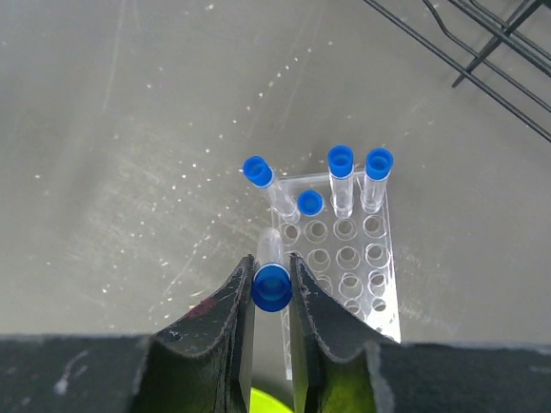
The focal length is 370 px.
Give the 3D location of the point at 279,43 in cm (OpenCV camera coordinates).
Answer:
(0.3, -12.2, 28.1)

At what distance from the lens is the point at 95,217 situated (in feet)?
1.00

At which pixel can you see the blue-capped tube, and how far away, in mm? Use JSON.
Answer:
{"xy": [271, 286], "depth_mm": 121}

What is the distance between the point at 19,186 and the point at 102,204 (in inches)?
3.09

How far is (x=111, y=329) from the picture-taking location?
0.983ft

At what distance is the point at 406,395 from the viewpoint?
0.099 ft

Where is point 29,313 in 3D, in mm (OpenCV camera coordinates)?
(-206, 90, 312)

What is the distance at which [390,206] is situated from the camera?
26.6 centimetres

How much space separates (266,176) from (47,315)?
24.4 centimetres

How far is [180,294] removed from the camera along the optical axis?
11.43 inches

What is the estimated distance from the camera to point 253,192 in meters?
0.28

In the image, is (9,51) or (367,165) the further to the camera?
(9,51)

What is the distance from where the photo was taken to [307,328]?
7.9 cm

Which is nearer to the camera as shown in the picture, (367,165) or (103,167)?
(367,165)

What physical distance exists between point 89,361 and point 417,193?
26.0 cm

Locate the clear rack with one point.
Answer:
[355,269]

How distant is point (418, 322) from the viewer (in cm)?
26.0

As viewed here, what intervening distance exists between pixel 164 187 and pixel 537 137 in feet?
0.89

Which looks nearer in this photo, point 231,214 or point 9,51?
point 231,214
